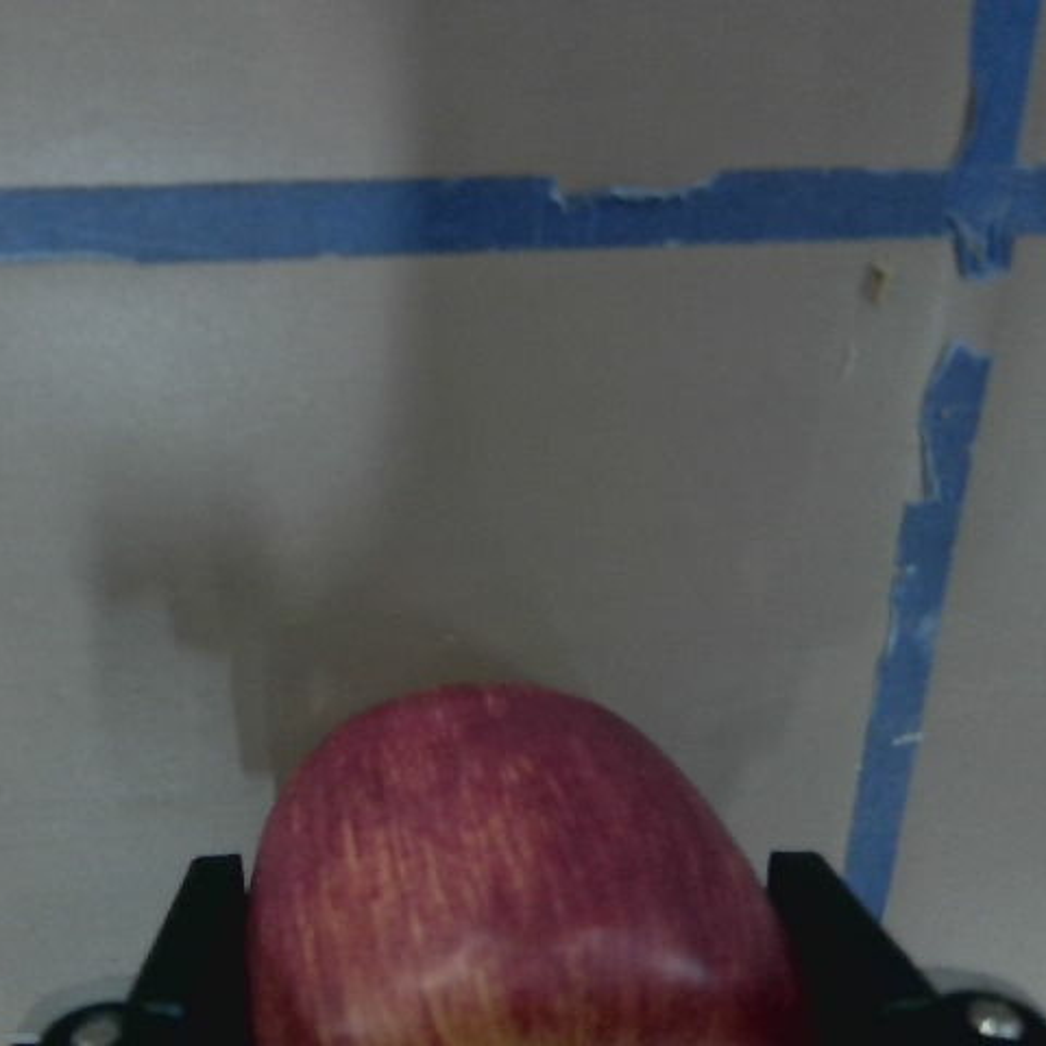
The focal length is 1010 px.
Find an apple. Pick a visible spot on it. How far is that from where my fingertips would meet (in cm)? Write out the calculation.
Where the fingertips would meet: pixel (502, 889), depth: about 16.0 cm
Apple: pixel (489, 870), depth: about 13.0 cm
Ahead = object depth - fingertip depth = 13.0 - 16.0 = -3.0 cm
Right of the fingertips: about -0.4 cm
Down from the fingertips: about -1.3 cm
Distance = sqrt(ahead^2 + right^2 + down^2) = sqrt((-3.0)^2 + (-0.4)^2 + (-1.3)^2) = 3.3 cm
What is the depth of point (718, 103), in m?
0.134
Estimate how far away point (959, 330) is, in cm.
15.0
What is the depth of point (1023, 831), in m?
0.189
